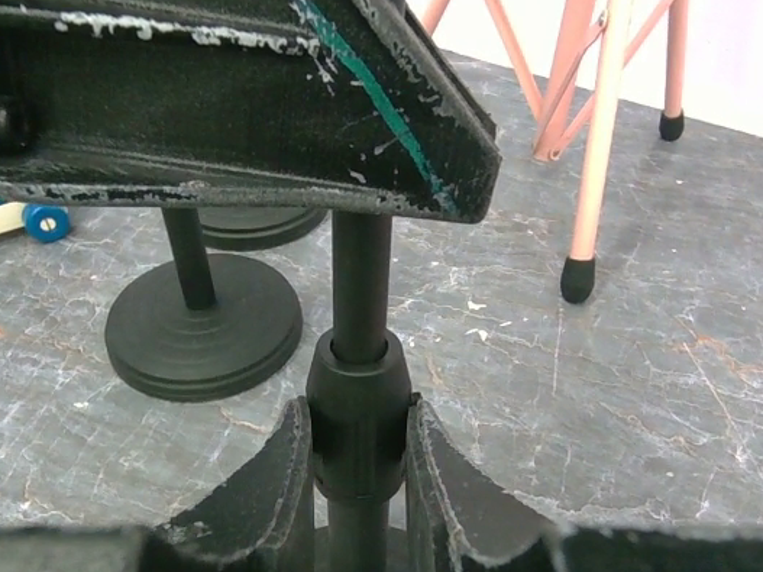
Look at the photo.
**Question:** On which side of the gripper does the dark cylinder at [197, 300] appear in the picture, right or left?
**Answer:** left

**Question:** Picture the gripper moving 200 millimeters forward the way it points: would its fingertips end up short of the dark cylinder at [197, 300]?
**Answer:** no

